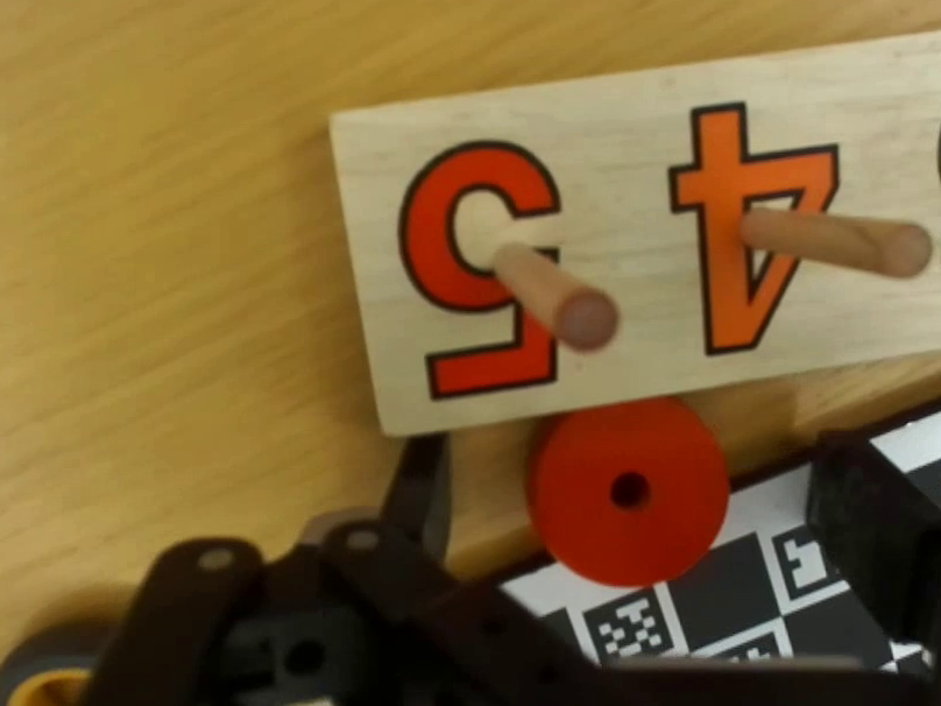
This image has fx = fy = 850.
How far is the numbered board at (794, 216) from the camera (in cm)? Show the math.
Real size ≈ 5.3 cm
Opposite edges: (771, 55), (817, 370)
Size in the image = √((817 - 771)² + (370 - 55)²) = 318 px
Distance = focal length × real size / size in the image = 850 × 5.3 / 318 = 14.2 cm
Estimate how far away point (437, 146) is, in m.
0.13
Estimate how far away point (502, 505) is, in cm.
16.4
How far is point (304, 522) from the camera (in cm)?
16.0
